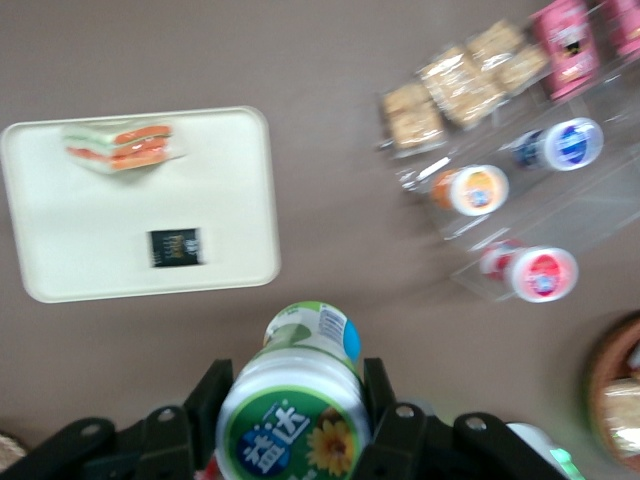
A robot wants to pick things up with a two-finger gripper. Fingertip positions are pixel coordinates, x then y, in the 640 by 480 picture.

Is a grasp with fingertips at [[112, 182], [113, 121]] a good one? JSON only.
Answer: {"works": true}

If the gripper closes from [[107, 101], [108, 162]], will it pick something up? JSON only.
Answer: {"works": false, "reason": "finger_hits_object"}

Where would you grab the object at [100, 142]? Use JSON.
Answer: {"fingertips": [[103, 121], [104, 179]]}

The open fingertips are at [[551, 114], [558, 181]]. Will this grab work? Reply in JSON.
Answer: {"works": true}

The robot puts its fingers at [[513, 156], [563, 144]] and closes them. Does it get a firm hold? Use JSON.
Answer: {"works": false, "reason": "finger_hits_object"}

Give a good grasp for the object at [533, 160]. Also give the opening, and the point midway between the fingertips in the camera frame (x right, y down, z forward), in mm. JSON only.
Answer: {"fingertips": [[551, 116], [558, 179]], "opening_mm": 74, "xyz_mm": [272, -109, 451]}

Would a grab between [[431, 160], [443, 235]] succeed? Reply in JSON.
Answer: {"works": false, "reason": "slips"}

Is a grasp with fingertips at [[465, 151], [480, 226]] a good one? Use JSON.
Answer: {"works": true}

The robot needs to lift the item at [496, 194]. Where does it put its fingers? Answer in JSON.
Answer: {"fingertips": [[466, 222], [468, 158]]}

